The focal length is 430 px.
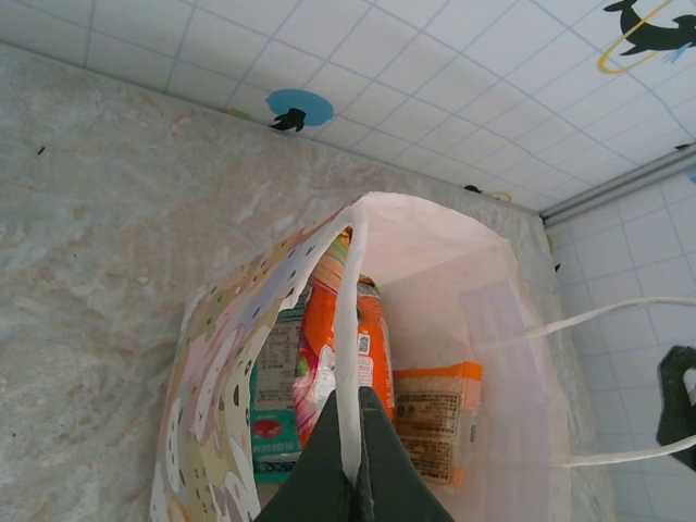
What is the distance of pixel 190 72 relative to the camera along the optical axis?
46.6 cm

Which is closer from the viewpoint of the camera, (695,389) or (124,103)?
(695,389)

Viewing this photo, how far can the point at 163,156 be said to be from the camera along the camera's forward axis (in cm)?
44.1

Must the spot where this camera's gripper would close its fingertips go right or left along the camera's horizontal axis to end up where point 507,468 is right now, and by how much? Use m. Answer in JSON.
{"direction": "right", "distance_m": 0.090}

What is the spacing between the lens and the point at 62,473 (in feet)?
1.02

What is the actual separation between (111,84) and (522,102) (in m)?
0.50

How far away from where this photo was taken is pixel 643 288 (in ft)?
2.56

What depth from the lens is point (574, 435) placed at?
70.5cm

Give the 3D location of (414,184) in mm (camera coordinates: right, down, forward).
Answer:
(107, -124, 672)

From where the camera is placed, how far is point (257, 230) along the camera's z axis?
0.48 metres

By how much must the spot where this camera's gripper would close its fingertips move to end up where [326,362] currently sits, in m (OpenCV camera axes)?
(-0.012, 0.022, 0.140)

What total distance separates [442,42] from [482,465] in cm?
42.1

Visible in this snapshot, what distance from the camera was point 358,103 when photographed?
1.785 ft

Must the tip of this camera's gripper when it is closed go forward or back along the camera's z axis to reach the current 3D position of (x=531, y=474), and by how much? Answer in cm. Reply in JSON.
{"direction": "forward", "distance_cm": 13.4}

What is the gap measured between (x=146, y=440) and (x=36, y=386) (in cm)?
9.3

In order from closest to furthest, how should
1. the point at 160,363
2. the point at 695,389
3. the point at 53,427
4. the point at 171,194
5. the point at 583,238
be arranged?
the point at 695,389 < the point at 53,427 < the point at 160,363 < the point at 171,194 < the point at 583,238

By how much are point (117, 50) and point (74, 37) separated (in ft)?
0.12

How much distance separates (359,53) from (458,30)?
0.11m

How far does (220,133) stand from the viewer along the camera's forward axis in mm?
491

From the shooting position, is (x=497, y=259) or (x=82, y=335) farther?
(x=82, y=335)

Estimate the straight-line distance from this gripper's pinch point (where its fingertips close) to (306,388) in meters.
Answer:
0.14

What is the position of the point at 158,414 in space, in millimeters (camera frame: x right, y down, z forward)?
(-161, 129, 361)

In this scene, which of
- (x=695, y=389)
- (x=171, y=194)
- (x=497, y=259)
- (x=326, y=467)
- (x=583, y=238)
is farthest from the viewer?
(x=583, y=238)

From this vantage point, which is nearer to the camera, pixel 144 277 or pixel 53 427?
pixel 53 427

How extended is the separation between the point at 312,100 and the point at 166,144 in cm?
18.5

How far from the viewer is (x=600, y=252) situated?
2.773ft

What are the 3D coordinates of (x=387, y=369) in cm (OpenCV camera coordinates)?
(2.7, 6.9, 27.7)
